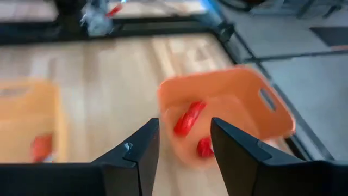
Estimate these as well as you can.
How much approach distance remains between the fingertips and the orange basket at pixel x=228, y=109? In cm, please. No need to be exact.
24 centimeters from the fingertips.
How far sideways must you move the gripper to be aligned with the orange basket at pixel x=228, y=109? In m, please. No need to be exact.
Just about 0.10 meters to the right.
